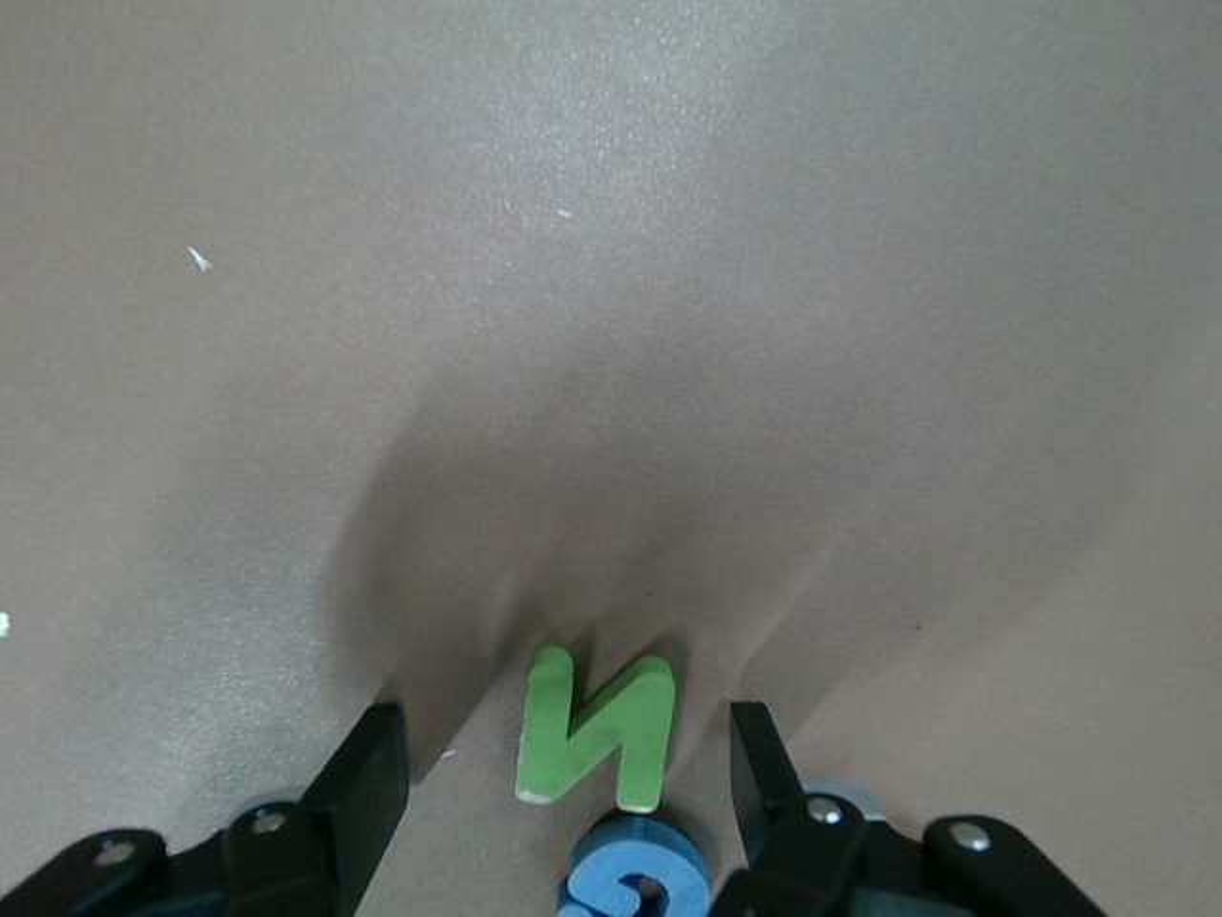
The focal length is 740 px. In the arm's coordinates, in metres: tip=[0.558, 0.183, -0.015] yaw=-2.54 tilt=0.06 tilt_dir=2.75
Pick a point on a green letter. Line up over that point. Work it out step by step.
Green letter: at (631, 715)
Where the gripper would land: (566, 730)
Offset right in the picture ≈ 0.013 m
Offset up in the picture ≈ 0.012 m
Picture right, in the arm's axes = (cos(yaw), sin(yaw)) = (cos(-2.54), sin(-2.54)) = (-0.824, -0.566)
Picture up, in the arm's axes = (-sin(yaw), cos(yaw)) = (0.566, -0.824)
Move = offset right × picture right + offset up × picture up = 0.013 × (-0.824, -0.566) + 0.012 × (0.566, -0.824) = (-0.004, -0.017) m
Target = tip + move = (0.558, 0.183) + (-0.004, -0.017) = (0.554, 0.166) m
Distance to move = √((-0.004)² + (-0.017)²) = 0.017 m
Lined up before moving (within 0.02 m)? 0.017 < 0.02, so yes
